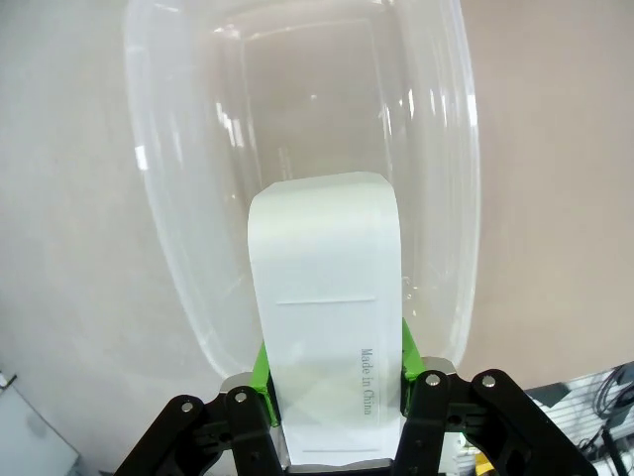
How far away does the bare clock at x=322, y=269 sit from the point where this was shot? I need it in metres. It's about 0.11 metres away.
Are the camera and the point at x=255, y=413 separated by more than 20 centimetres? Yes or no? no
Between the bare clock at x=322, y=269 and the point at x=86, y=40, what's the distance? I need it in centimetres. It's about 37 centimetres.
